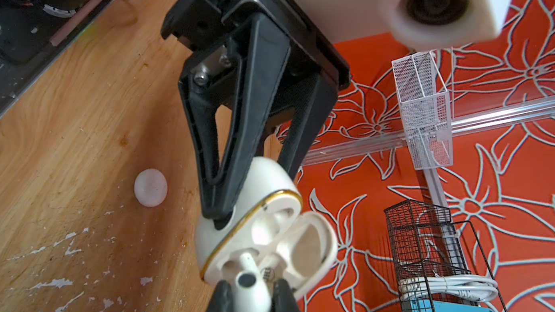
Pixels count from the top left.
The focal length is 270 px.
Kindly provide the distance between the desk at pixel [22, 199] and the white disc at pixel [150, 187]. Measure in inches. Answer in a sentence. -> The segment joining the desk at pixel [22, 199] and the white disc at pixel [150, 187] has a length of 5.4 in.
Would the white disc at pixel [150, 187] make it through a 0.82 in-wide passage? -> No.
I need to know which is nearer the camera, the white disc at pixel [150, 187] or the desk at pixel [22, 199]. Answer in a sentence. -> In the depth comparison of the white disc at pixel [150, 187] and the desk at pixel [22, 199], the closer one is the desk.
